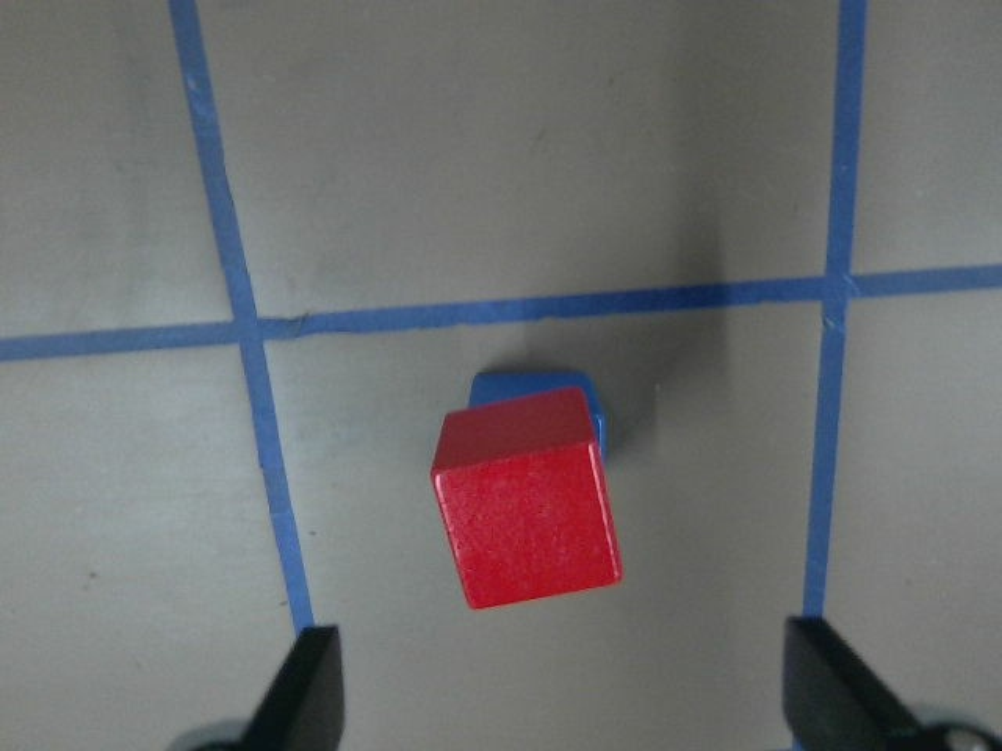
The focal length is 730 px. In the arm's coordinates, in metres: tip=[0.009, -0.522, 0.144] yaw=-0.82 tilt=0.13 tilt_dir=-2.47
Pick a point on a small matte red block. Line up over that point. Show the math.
Small matte red block: pixel (517, 470)
Spot straight below the gripper: (546, 523)
Error right in the picture ≈ -0.008 m
Error up in the picture ≈ 0.017 m
Picture right, in the arm's axes = (cos(yaw), sin(yaw)) = (cos(-0.82), sin(-0.82)) = (0.682, -0.731)
Picture up, in the arm's axes = (-sin(yaw), cos(yaw)) = (0.731, 0.682)
Move = error right × picture right + error up × picture up = -0.008 × (0.682, -0.731) + 0.017 × (0.731, 0.682) = (0.007, 0.017) m
Target = tip + move = (0.009, -0.522) + (0.007, 0.017) = (0.016, -0.505) m
Distance to move = √(0.007² + 0.017²) = 0.018 m
Already lined up (within 0.02 m)? 0.018 < 0.02, so yes
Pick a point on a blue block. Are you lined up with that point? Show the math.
Blue block: pixel (492, 387)
Spot straight below the gripper: (546, 523)
Error right in the picture ≈ -0.018 m
Error up in the picture ≈ 0.021 m
Picture right, in the arm's axes = (cos(yaw), sin(yaw)) = (cos(-0.82), sin(-0.82)) = (0.682, -0.731)
Picture up, in the arm's axes = (-sin(yaw), cos(yaw)) = (0.731, 0.682)
Move = error right × picture right + error up × picture up = -0.018 × (0.682, -0.731) + 0.021 × (0.731, 0.682) = (0.003, 0.027) m
Target = tip + move = (0.009, -0.522) + (0.003, 0.027) = (0.012, -0.495) m
Distance to move = √(0.003² + 0.027²) = 0.027 m
Lined up (within 0.02 m)? 0.027 ≥ 0.02, so no
